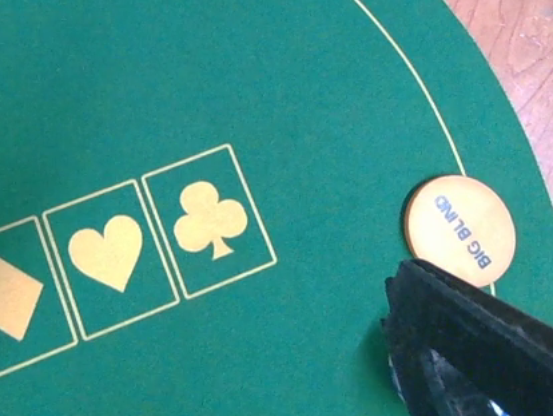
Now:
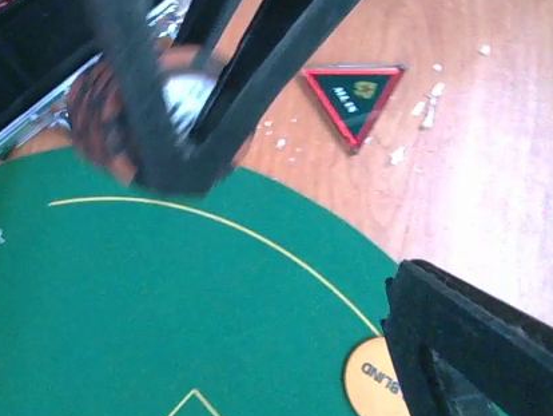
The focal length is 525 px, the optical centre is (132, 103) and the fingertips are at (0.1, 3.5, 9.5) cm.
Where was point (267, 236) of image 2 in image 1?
[385, 24]
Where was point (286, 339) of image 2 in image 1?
[358, 136]
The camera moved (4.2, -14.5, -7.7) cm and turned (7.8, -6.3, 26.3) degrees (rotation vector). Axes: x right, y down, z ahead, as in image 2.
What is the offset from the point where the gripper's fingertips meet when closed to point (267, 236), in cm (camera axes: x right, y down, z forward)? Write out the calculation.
In image 1: (385, 24)
Lens distortion: small
With the camera's turn undone = (385, 24) rotated by (-7.8, 6.3, -26.3) degrees = (402, -29)
Parallax in y = -29 - 236 = -265 px
Pixels from centre = -29 - 103 = -132 px
Depth = (focal length * move down - pixels from centre * move ahead) / parallax = (525 * (-14.5) - (-132) * (-7.7)) / (-265) = (-7612.5 - 1016.4) / (-265) = -8628.9 / (-265) = 32.6 cm
Right of the camera = (x - centre x) * depth / focal length = (267 - 132) * 32.6 / 525 = 8.4 cm
Down from the camera = (y - centre y) * depth / focal length = (236 - 103) * 32.6 / 525 = 8.3 cm
Offset = (right, down, depth) - fingertips = (8.4, 8.3, 32.6) - (0.1, 3.5, 9.5) = (8.3, 4.8, 23.1) cm
Would closing now pinch that exact spot? no
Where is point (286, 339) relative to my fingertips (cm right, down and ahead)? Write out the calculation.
In image 1: (358, 136)
Lens distortion: small
With the camera's turn undone = (358, 136) rotated by (-7.8, 6.3, -26.3) degrees = (437, 86)
Parallax in y = 86 - 339 = -253 px
Pixels from centre = 86 - 103 = -17 px
Depth = (focal length * move down - pixels from centre * move ahead) / parallax = (525 * (-14.5) - (-17) * (-7.7)) / (-253) = (-7612.5 - 130.9) / (-253) = -7743.4 / (-253) = 30.6 cm
Right of the camera: about 9.1 cm
Down from the camera: about 13.9 cm
Offset = (right, down, depth) - fingertips = (9.1, 13.9, 30.6) - (0.1, 3.5, 9.5) = (9.0, 10.4, 21.1) cm
Would closing now pinch that exact spot? no
